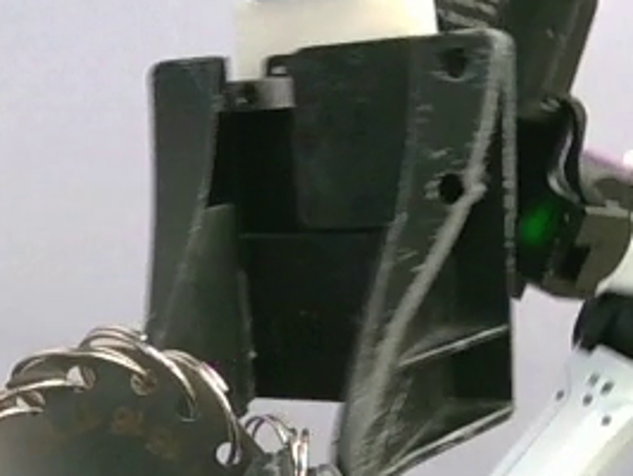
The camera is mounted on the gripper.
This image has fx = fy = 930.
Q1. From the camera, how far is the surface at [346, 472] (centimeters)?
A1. I'd say 18.5 cm.

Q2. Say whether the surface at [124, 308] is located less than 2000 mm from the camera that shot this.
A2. Yes.

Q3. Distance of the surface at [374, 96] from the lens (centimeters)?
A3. About 25.8 cm.

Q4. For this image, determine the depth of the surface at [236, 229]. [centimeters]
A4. The camera is 27.1 cm from the surface at [236, 229].

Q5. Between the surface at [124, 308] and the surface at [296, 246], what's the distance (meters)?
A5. Close to 0.585 m.

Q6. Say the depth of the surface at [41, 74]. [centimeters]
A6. I'd estimate 79.7 cm.

